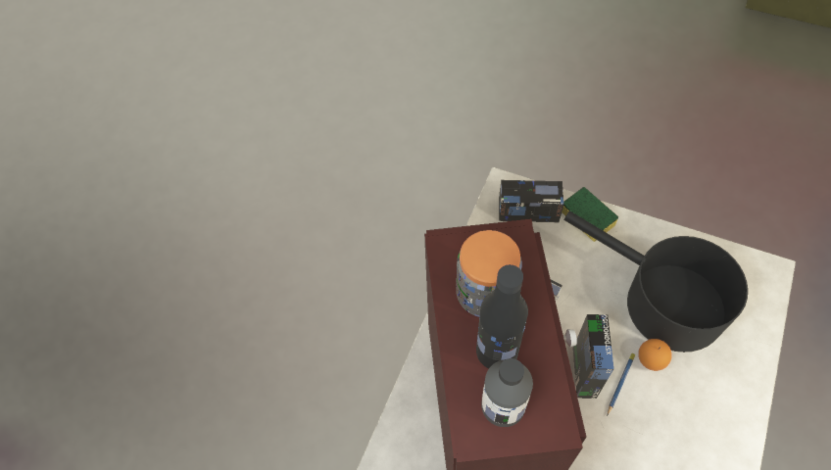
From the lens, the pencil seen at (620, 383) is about 1.3m away.
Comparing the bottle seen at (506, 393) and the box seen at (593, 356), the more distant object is the box.
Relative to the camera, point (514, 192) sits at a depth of 1.5m.
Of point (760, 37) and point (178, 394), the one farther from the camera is point (760, 37).
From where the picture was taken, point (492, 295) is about 0.9m away.
